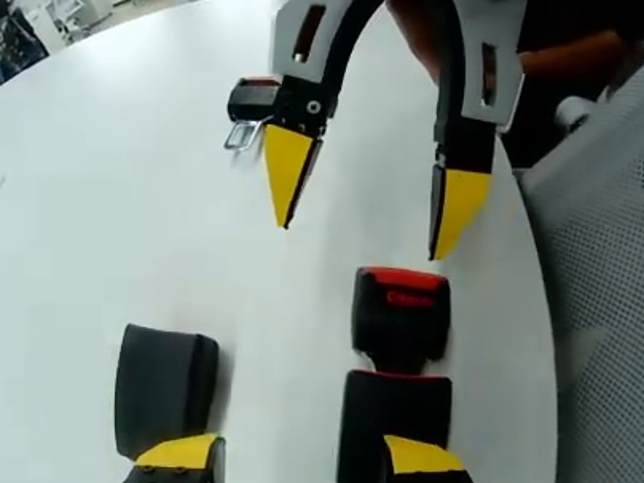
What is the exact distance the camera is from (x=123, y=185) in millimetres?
240

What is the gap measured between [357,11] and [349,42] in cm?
1.4

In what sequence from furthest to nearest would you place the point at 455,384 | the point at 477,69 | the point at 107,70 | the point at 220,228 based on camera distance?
the point at 107,70
the point at 220,228
the point at 455,384
the point at 477,69

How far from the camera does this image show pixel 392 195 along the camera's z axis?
0.732 ft

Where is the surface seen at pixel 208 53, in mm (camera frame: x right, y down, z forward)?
(-130, -229, 343)

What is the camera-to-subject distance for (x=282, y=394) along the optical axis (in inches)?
6.37

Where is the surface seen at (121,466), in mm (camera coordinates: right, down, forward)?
(-115, 128, 138)

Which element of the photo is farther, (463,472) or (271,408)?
(271,408)

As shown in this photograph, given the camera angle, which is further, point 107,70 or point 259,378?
point 107,70

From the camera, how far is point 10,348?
0.561 feet

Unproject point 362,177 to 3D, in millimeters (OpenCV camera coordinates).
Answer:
(28, -44, 231)

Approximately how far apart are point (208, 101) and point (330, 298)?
223 mm

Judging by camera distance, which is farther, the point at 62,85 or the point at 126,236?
the point at 62,85

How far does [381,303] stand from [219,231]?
0.380 feet

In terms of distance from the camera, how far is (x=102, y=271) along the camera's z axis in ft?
0.660

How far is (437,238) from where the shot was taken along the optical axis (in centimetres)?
14.9

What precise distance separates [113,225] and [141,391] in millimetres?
139

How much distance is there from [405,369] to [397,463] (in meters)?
0.078

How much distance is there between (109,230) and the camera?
0.219 metres

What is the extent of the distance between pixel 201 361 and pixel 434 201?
0.436 ft

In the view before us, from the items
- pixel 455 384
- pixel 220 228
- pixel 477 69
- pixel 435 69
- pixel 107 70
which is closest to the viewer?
pixel 477 69

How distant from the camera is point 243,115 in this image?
0.830ft

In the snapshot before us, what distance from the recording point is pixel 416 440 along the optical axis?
0.122 metres
